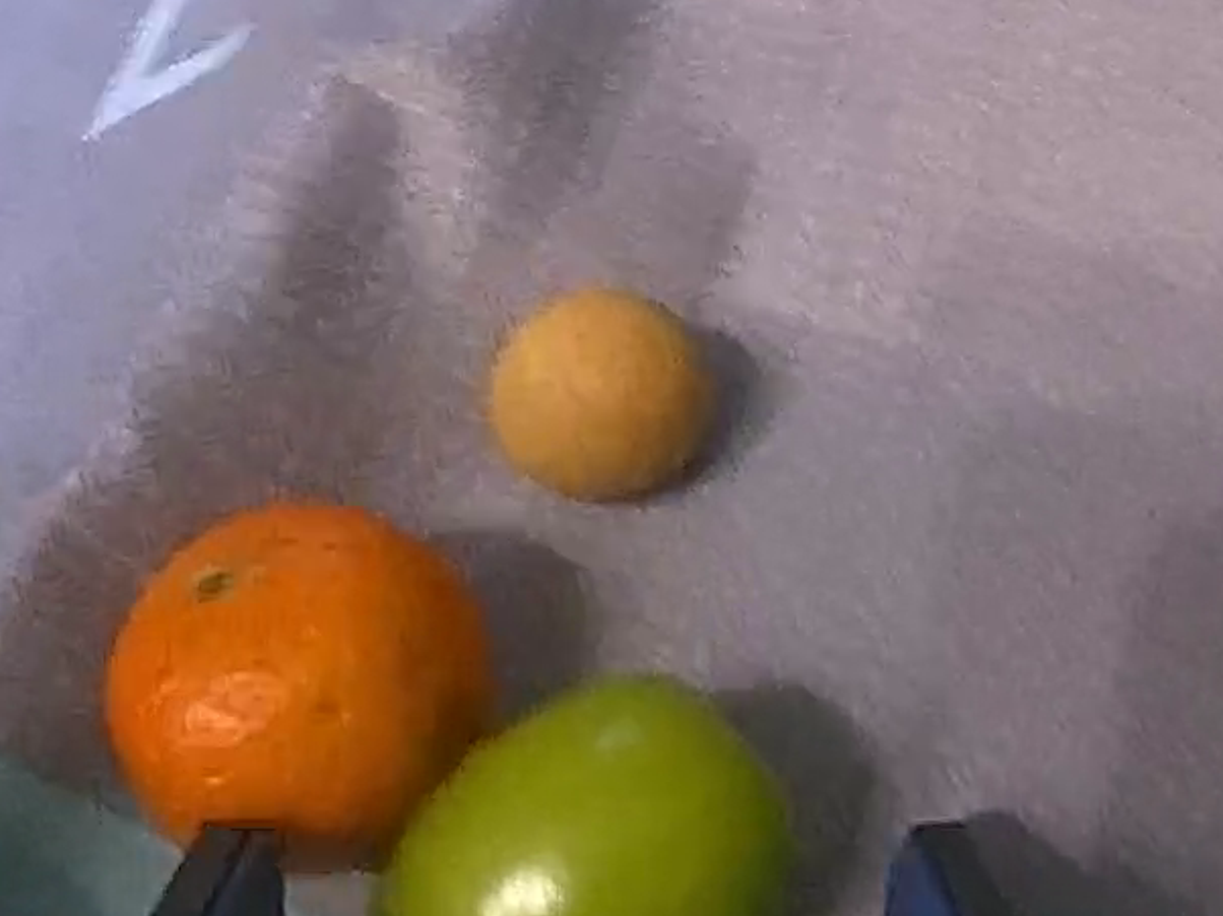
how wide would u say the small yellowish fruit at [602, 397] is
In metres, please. Approximately 0.027 m.
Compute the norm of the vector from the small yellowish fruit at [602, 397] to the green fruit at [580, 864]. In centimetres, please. Around 5.8 cm, point to point.
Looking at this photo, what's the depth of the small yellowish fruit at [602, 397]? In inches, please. Its depth is about 5.6 in.
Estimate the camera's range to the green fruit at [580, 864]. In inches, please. It's about 4.2 in away.
